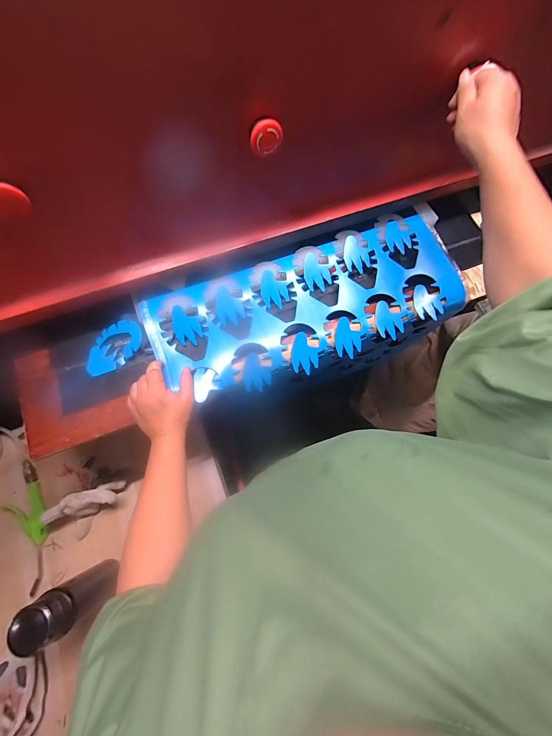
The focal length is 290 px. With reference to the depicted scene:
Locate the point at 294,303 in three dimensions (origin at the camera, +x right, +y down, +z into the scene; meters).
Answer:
(0.033, -0.117, 0.531)

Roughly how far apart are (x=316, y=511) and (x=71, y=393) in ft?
1.552

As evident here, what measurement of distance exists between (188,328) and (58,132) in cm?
39.7

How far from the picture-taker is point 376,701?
133 millimetres

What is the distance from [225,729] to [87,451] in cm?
72.0

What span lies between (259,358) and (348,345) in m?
0.159

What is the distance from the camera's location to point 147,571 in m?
0.330

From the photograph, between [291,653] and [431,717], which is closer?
[431,717]

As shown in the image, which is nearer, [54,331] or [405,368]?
[54,331]

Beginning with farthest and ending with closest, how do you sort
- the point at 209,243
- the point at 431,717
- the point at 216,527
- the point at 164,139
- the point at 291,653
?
the point at 209,243 → the point at 164,139 → the point at 216,527 → the point at 291,653 → the point at 431,717

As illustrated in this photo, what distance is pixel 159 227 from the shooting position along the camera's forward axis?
0.663 metres

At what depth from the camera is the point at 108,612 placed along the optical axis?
270 mm

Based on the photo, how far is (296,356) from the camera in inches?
19.80

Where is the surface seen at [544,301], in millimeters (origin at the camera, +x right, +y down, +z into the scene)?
(253, -63, 277)

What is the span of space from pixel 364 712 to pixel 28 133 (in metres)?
0.775

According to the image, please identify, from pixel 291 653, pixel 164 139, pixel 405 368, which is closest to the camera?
pixel 291 653

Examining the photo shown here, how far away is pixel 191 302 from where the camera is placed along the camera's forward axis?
20.19 inches

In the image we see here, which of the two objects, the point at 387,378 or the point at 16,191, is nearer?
the point at 16,191

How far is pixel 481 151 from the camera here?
345 mm

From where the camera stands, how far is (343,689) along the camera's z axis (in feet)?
0.465

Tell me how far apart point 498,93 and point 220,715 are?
59.9cm

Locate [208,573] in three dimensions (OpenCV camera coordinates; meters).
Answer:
(-0.054, 0.166, 0.237)

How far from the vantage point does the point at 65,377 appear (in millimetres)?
513
